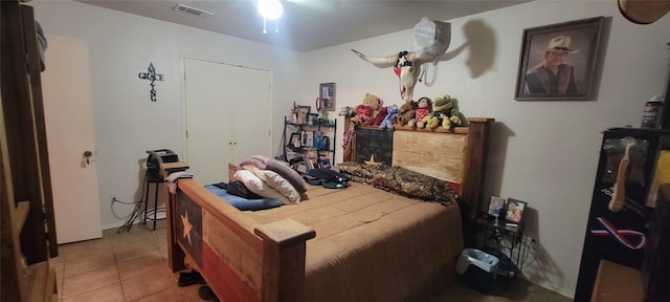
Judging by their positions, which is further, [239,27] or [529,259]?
[239,27]

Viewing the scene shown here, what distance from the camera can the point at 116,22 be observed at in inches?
113

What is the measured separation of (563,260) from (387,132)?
1882 millimetres

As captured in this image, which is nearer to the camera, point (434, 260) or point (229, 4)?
point (434, 260)

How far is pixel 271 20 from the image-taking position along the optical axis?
118 inches

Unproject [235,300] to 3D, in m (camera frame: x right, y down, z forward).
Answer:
(-0.51, 0.76, 1.42)

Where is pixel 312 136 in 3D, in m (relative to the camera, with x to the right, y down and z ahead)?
(-0.34, -0.21, 4.19)

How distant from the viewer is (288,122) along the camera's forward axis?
4344 mm

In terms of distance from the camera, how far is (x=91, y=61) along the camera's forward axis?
2.79 meters

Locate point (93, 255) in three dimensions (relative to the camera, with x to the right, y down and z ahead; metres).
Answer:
(-2.16, 0.93, 2.51)

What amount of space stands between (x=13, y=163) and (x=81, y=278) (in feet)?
5.90

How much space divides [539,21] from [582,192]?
4.42ft

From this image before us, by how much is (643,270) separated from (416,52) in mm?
2202

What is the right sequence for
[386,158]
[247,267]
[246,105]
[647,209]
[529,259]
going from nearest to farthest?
[247,267] < [647,209] < [529,259] < [386,158] < [246,105]

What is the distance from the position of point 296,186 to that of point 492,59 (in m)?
2.01

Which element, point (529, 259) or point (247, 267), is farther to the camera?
point (529, 259)

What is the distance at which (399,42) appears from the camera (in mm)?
3135

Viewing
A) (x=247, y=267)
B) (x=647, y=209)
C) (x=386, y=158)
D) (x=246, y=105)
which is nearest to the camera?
(x=247, y=267)

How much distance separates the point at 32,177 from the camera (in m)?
0.97

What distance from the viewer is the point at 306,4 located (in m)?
2.47

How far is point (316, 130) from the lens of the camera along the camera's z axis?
418 centimetres

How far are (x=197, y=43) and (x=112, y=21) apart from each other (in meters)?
0.81

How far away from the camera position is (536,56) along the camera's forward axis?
7.27ft
